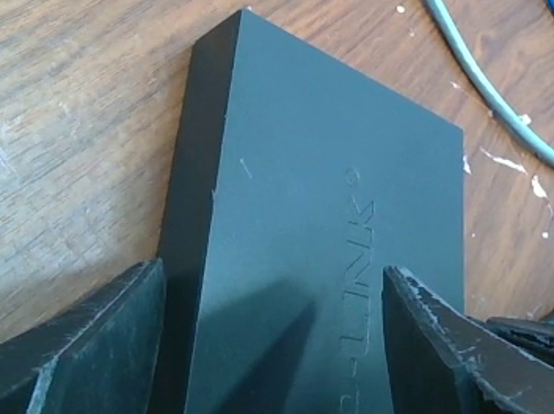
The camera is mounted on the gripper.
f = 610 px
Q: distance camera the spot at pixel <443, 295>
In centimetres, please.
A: 19.3 cm
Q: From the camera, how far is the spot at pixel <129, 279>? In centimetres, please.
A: 13.0 cm
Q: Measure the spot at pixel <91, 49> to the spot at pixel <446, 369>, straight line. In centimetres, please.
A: 12.3 cm
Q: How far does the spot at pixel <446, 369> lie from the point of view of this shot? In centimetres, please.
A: 8.5 cm
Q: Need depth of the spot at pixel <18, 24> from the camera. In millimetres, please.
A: 150 mm
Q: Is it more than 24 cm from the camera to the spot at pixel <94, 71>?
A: No
